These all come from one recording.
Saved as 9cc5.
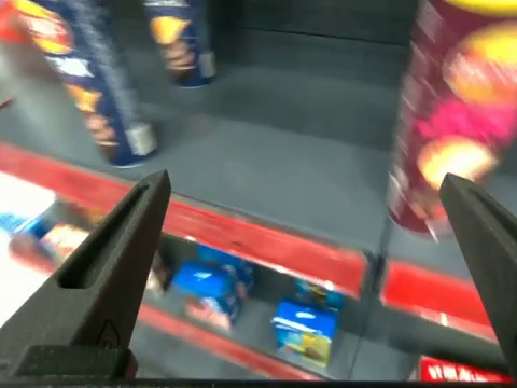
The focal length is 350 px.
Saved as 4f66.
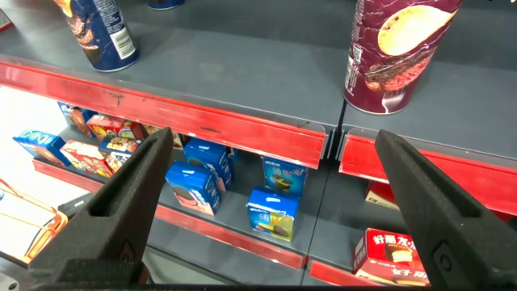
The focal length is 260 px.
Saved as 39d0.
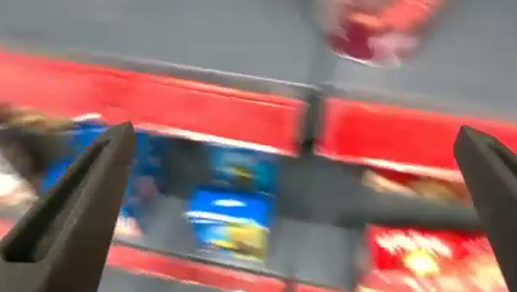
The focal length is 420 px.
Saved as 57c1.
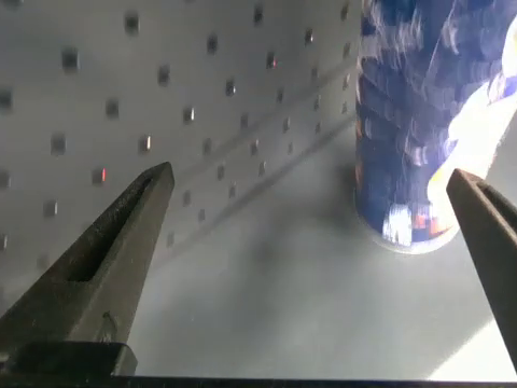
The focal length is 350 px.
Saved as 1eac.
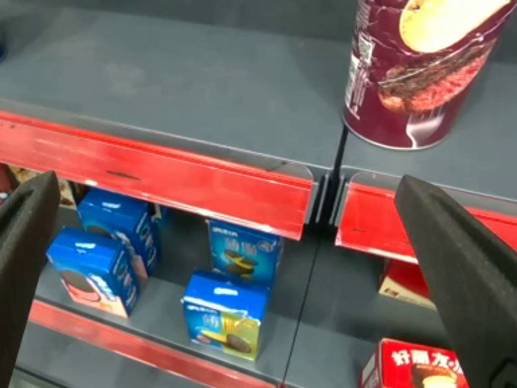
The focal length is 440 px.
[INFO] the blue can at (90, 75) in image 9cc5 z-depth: 35 centimetres
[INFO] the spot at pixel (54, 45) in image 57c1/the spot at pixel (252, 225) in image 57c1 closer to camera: The spot at pixel (54, 45) in image 57c1
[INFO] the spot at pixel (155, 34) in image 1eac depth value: 37 centimetres
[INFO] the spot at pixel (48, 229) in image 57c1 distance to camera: 17 centimetres
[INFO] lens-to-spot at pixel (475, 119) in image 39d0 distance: 24 centimetres
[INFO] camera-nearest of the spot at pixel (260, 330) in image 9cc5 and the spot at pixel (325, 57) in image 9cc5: The spot at pixel (325, 57) in image 9cc5
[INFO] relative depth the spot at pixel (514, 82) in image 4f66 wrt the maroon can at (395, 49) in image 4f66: 6 centimetres
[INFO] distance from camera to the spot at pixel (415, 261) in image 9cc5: 29 centimetres
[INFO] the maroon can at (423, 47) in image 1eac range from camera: 23 centimetres
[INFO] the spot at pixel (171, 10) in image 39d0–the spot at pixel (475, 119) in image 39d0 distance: 22 centimetres
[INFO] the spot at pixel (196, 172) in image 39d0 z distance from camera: 69 centimetres
